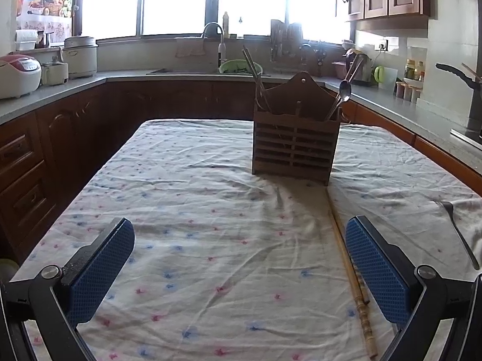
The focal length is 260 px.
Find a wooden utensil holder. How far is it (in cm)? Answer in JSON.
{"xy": [295, 144], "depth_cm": 43.0}
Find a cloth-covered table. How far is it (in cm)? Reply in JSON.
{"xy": [208, 246], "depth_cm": 28.6}
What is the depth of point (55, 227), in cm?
27.8
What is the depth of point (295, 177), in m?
0.46
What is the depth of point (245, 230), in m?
0.32
